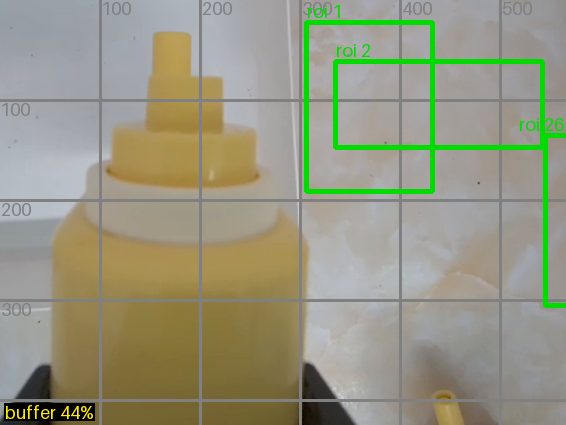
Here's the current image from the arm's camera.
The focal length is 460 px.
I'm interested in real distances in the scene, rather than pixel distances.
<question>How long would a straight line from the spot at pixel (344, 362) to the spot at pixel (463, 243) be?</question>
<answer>82 mm.</answer>
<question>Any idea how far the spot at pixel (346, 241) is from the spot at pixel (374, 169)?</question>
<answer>37 mm.</answer>
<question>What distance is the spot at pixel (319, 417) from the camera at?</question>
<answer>87 mm.</answer>
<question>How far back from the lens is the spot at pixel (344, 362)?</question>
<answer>260 mm.</answer>
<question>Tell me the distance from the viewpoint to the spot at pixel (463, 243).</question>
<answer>264 mm.</answer>
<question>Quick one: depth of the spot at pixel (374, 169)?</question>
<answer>247 mm.</answer>
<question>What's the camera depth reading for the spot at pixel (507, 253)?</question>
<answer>270 mm.</answer>
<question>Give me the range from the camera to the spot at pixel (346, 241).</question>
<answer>250 mm.</answer>
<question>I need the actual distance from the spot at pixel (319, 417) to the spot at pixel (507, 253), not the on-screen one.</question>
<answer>211 mm.</answer>
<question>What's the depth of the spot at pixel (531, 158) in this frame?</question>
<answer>264 mm.</answer>
